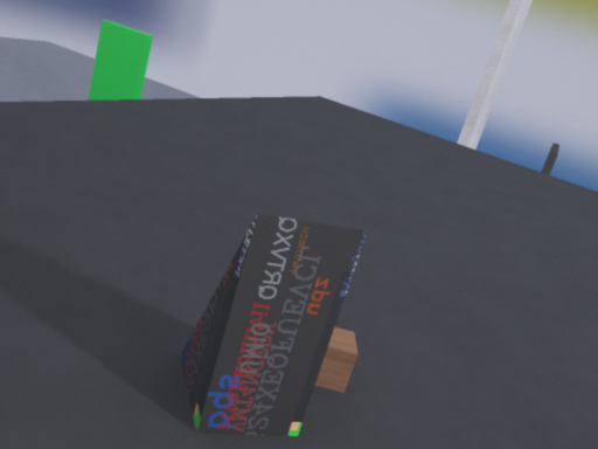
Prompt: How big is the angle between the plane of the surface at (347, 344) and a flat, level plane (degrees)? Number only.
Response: 0

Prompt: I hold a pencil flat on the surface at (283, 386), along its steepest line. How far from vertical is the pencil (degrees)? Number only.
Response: 0

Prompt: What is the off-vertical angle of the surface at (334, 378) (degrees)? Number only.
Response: 0

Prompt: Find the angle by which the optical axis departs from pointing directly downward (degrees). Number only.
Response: 72

